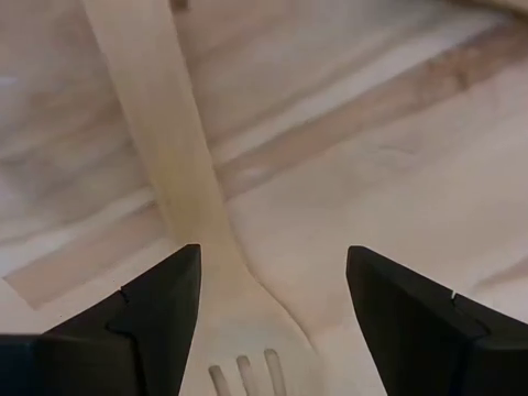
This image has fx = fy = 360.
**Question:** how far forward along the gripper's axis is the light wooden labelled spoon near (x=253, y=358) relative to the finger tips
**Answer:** Roughly 1.0in ahead of the tips.

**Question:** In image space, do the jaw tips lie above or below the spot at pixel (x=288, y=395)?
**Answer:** The jaw tips appear above the spot at pixel (x=288, y=395) in the shot.

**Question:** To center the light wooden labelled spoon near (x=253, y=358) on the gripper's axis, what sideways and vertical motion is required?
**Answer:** The gripper should go 0.2in to the left and 2.4in down.

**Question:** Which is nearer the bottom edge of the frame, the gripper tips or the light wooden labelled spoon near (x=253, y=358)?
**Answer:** The light wooden labelled spoon near (x=253, y=358) is closer to the bottom edge than the gripper tips.

